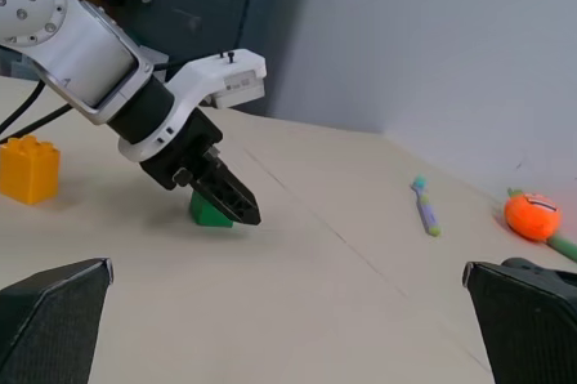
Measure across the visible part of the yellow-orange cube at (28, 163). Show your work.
True span ≈ 4.9 cm
Edges: (28, 134), (28, 204)
Span in the image = 204 - 134 = 70 px
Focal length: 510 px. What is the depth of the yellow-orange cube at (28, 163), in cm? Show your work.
Distance from the camera = focal length · true span / span in the image = 510 · 4.9 / 70 = 35.7 cm
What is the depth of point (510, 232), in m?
0.650
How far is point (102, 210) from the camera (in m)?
0.388
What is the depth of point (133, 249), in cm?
35.0
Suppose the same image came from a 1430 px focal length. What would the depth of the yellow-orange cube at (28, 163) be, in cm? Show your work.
Distance from the camera = focal length · true span / span in the image = 1430 · 4.9 / 70 = 100.1 cm
